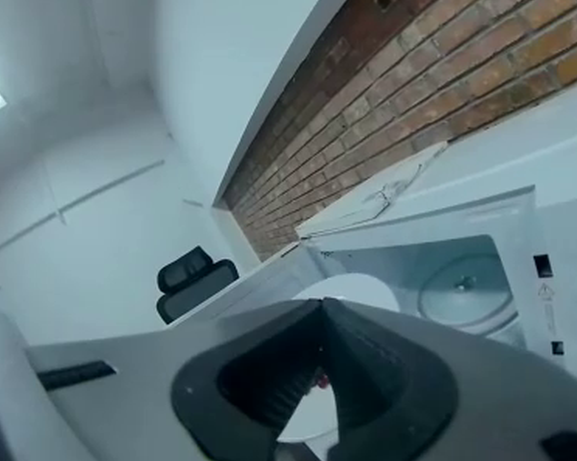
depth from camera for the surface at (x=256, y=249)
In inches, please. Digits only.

95.9

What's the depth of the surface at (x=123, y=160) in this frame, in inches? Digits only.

87.7

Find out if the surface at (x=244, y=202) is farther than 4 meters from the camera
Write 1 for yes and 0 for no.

0

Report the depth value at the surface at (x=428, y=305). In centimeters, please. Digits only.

35.3

